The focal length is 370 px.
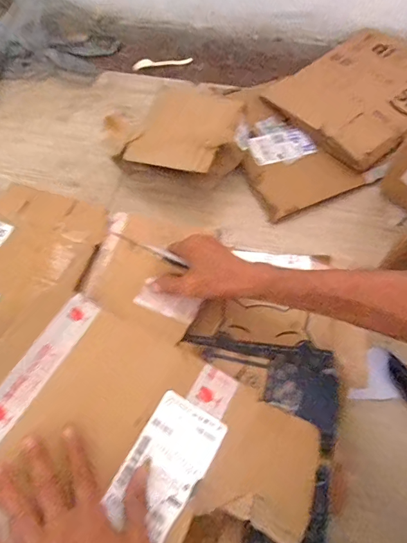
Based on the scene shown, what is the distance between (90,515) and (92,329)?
0.190m

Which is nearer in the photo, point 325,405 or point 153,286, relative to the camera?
point 325,405

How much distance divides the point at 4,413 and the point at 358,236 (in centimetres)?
61.1

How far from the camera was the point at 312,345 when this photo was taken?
450 mm

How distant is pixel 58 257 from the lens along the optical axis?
515 mm

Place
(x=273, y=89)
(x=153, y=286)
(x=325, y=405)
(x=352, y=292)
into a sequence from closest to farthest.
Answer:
1. (x=352, y=292)
2. (x=325, y=405)
3. (x=153, y=286)
4. (x=273, y=89)

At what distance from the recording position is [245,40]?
38.38 inches

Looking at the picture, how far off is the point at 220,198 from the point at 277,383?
1.348ft

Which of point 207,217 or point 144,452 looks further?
point 207,217

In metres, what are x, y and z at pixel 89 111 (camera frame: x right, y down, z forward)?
(-0.271, -0.380, 0.863)

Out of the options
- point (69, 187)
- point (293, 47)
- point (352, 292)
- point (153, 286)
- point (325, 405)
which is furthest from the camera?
point (293, 47)

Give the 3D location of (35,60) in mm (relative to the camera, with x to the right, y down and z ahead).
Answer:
(-417, -524, 897)

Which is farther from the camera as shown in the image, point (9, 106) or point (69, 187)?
point (9, 106)

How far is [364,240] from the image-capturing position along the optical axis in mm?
675

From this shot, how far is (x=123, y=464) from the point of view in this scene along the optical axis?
0.367 metres

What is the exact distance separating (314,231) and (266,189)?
0.123 metres

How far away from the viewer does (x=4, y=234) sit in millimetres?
524

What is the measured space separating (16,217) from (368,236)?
1.961 feet

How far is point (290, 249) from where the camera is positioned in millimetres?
667

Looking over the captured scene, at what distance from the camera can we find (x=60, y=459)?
1.170 ft

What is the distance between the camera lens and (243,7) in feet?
3.153

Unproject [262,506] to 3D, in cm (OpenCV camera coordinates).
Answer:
(5.6, 22.2, 35.5)

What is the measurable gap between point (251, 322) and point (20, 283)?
0.305 meters
